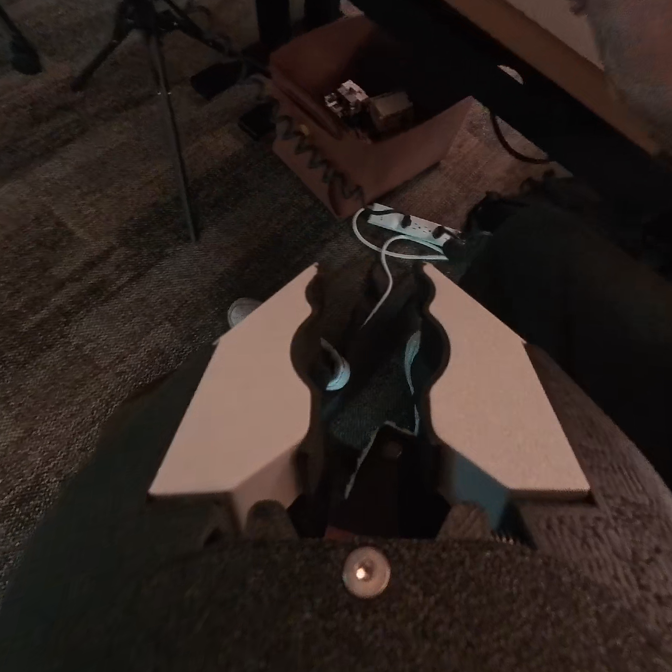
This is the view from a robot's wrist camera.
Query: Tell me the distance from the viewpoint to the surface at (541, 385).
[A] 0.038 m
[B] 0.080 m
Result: B
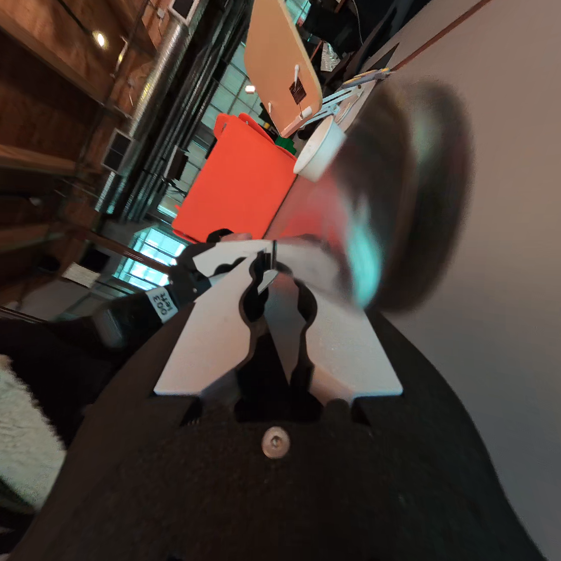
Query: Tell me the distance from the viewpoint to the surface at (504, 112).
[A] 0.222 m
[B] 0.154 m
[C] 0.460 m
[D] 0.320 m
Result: A
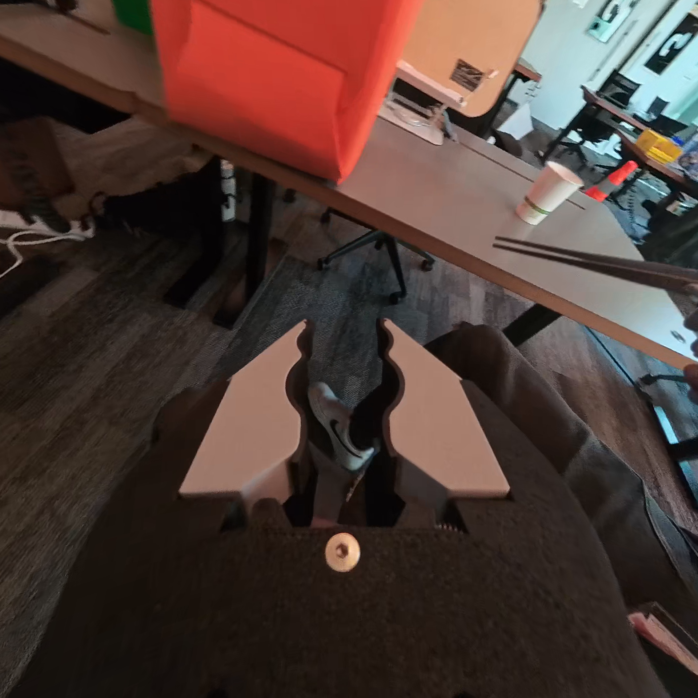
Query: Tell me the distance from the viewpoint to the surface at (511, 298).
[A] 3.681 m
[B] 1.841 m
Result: B
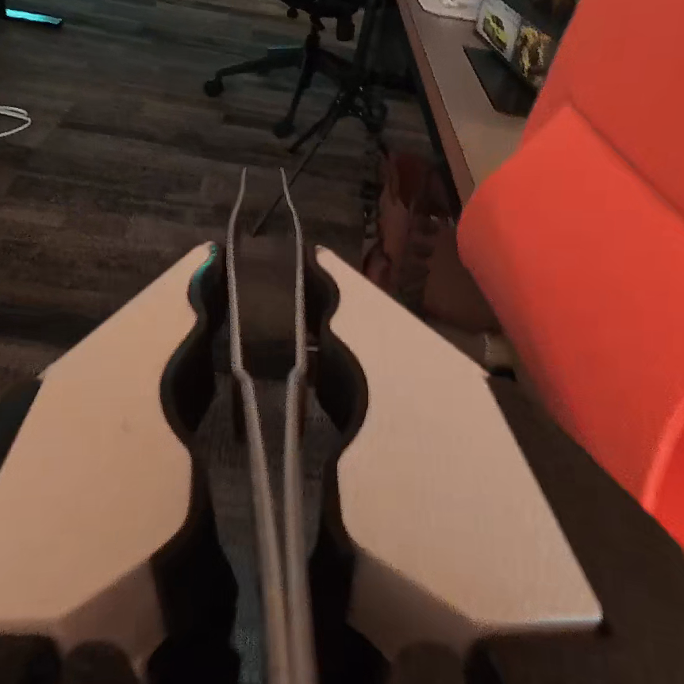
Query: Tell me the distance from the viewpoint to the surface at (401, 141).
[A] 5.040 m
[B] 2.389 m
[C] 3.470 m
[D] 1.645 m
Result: B
